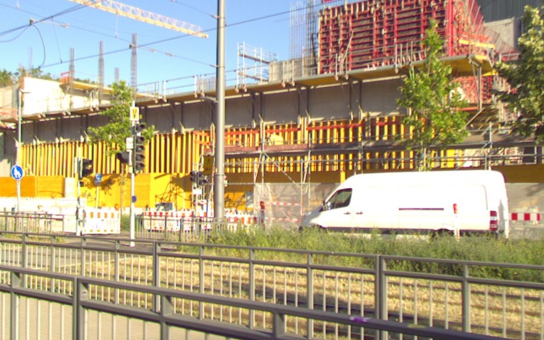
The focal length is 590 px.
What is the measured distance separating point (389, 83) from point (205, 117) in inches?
466

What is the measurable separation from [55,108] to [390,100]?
24920 millimetres

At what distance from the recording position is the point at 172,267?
40.3 feet

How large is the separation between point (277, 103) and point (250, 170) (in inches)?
178

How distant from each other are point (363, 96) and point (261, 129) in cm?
580

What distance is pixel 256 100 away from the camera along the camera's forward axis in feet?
114

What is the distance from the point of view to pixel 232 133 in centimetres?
3571

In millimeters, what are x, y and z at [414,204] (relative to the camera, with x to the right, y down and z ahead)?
(4519, 1103, 19589)

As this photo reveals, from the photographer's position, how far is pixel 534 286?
10.6 meters

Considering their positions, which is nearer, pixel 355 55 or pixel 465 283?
pixel 465 283

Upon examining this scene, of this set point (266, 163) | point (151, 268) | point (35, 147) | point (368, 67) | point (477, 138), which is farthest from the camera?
point (35, 147)

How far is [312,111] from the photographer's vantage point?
107ft

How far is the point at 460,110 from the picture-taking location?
22.8m

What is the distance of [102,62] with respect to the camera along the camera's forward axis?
139 ft

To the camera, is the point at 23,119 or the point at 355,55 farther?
the point at 23,119

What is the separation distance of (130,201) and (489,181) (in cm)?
2191

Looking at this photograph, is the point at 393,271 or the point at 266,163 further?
the point at 266,163

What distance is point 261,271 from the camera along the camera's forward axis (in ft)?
39.0

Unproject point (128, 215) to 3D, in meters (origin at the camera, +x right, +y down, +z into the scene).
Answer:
(-7.85, 2.39, 31.27)

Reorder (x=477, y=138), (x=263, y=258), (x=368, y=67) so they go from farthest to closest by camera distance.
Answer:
(x=368, y=67) > (x=477, y=138) > (x=263, y=258)

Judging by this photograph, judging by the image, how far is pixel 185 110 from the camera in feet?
123

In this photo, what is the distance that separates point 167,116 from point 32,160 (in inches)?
658

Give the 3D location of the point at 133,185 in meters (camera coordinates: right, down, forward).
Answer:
(-8.29, 0.90, 34.47)
